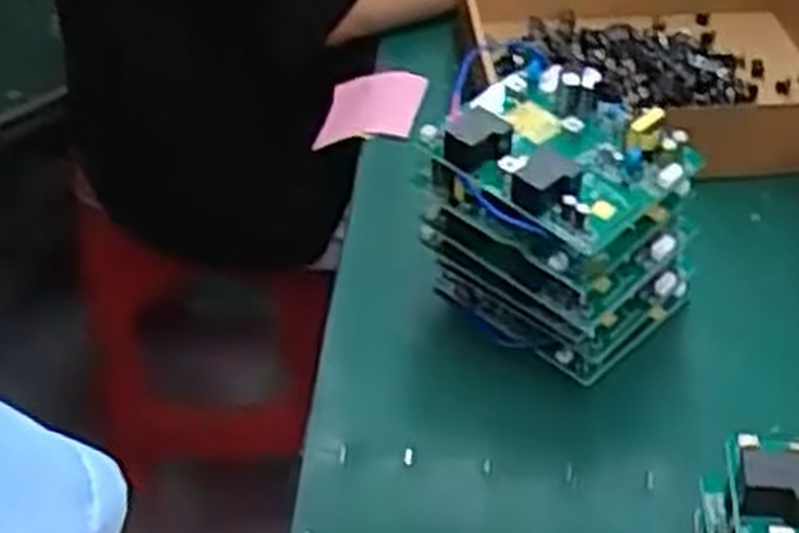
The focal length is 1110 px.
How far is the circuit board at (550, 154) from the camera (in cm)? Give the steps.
Opposite edges: (474, 96), (673, 208)
Physical size: about 12.9 cm
Apparent size = sqrt((673 - 474)^2 + (208 - 96)^2) = 228 px
Depth = focal length * physical size / apparent size = 1110 * 12.9 / 228 = 62.8 cm
